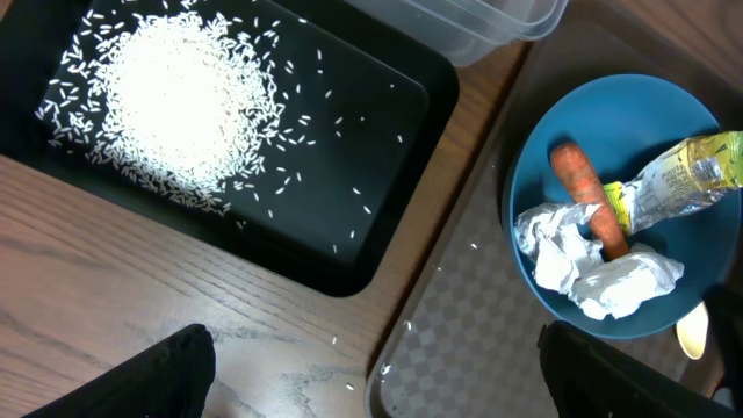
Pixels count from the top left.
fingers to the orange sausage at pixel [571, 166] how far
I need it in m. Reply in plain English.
I'd put it at 0.268 metres.
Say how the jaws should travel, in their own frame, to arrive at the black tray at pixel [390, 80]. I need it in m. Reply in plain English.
The black tray at pixel [390, 80] is 0.014 metres right, 0.032 metres up and 0.245 metres forward.
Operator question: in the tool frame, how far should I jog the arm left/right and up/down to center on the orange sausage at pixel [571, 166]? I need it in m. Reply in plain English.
To line the gripper up with the orange sausage at pixel [571, 166] in its own frame, it should move 0.158 metres right and 0.029 metres down.
